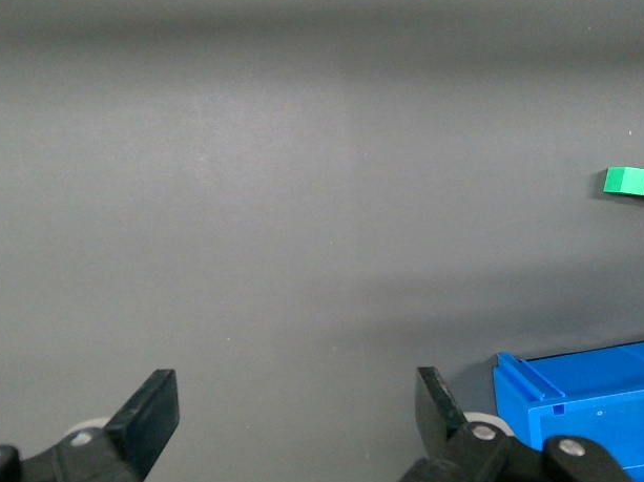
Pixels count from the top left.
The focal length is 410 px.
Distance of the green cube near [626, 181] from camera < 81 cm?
Yes.
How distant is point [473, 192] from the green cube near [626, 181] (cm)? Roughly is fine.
20
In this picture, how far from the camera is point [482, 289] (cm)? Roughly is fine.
60
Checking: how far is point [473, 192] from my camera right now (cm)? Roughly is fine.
58
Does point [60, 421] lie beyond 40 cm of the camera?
Yes.
